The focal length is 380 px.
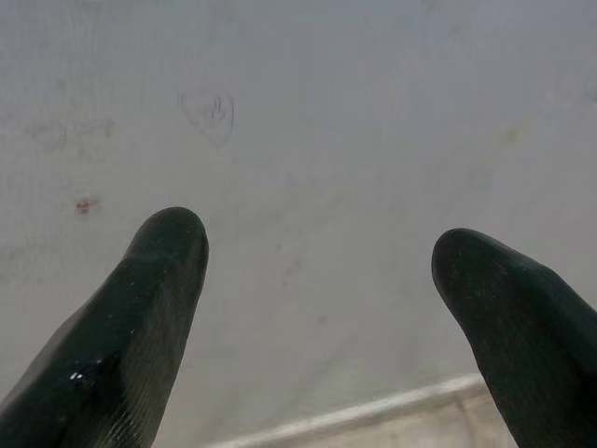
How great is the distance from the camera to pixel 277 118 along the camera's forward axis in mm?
268

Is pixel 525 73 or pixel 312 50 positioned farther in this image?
pixel 525 73

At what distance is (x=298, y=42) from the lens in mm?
237

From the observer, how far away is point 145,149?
260mm

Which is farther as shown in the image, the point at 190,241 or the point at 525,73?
the point at 525,73

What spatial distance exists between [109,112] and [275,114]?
10.7 centimetres

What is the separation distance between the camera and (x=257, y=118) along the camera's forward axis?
26.5cm

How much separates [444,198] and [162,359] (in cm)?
34.4

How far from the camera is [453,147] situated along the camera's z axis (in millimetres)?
326

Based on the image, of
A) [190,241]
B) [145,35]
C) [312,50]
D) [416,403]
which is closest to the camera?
[190,241]

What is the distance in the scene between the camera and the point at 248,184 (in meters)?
0.300

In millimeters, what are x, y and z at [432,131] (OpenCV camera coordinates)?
(110, -78, 310)

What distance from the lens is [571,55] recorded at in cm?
29.4

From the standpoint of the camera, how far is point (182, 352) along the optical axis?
8.4 cm

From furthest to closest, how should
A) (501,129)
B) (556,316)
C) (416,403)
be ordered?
(416,403), (501,129), (556,316)

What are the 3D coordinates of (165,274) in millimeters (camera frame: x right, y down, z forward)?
(-25, 9, 71)

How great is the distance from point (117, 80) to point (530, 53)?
294 millimetres

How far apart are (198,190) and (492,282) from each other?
246 millimetres

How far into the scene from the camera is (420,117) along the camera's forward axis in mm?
297

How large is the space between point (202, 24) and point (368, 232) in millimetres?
235

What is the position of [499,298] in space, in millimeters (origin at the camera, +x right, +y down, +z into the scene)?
(41, 15, 76)

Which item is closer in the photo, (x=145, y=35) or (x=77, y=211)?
(x=145, y=35)

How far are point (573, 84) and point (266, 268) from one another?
0.312m
